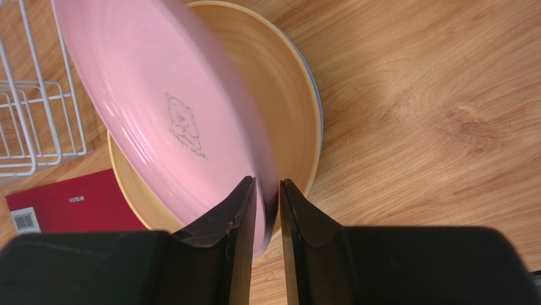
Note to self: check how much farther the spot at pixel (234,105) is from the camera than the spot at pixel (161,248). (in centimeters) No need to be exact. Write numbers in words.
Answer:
Nine centimetres.
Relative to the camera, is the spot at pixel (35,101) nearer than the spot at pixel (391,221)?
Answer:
No.
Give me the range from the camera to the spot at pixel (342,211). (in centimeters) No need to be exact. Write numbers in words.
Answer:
Twenty-three centimetres.
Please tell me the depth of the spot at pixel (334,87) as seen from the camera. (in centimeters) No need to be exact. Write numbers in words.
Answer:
Twenty-two centimetres.
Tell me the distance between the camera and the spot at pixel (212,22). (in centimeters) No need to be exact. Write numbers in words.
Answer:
Twenty-two centimetres.
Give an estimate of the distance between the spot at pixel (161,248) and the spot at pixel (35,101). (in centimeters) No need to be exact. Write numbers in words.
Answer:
Forty-one centimetres.
